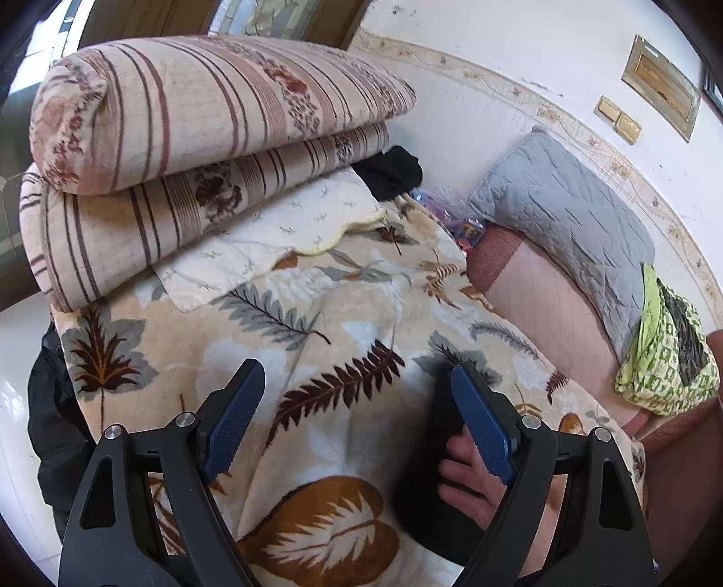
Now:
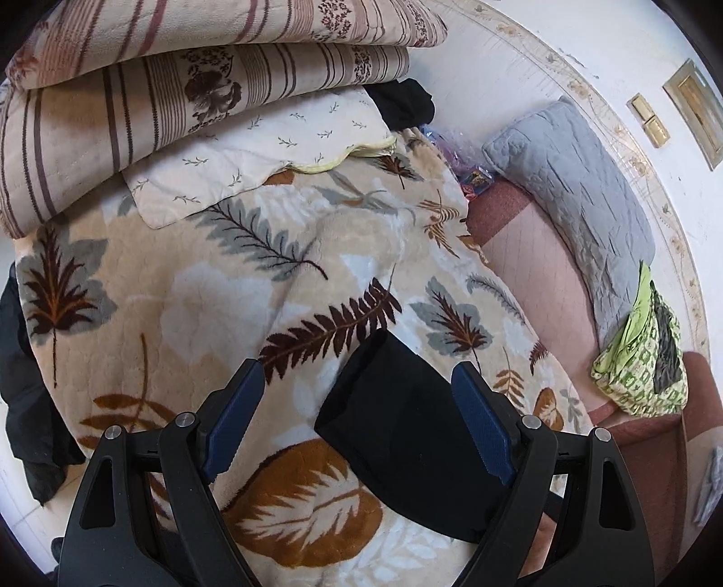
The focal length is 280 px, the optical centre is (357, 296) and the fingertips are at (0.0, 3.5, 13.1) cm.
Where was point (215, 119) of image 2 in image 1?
[224, 219]
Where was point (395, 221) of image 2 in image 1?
[390, 288]
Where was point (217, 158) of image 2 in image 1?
[230, 250]
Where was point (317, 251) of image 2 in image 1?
[321, 322]
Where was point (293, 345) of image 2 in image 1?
[305, 398]
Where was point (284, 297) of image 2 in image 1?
[296, 362]
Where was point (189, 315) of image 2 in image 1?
[219, 380]
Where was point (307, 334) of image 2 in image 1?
[317, 390]
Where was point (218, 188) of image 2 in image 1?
[234, 277]
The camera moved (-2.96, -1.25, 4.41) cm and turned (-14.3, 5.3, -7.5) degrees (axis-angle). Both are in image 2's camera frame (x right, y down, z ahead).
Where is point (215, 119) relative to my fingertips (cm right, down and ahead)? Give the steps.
Match in image 1: (224, 219)
Lens distortion: too large to triangulate
Depth by eye: about 19.9 cm
Right of the camera: about -13.5 cm
Down from the camera: about -16.6 cm
From the fingertips = (right, down, depth) - fingertips = (-13.5, -16.6, 19.9) - (0.0, 3.5, 13.1) = (-13.5, -20.1, 6.8) cm
Is that point where the fingertips would close? no
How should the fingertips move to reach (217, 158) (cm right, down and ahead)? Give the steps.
Match in image 1: (230, 250)
Lens distortion: too large to triangulate
Depth by eye: about 23.7 cm
Right of the camera: about -14.5 cm
Down from the camera: about -14.3 cm
From the fingertips = (right, down, depth) - fingertips = (-14.5, -14.3, 23.7) - (0.0, 3.5, 13.1) = (-14.5, -17.8, 10.6) cm
Is that point where the fingertips would close? no
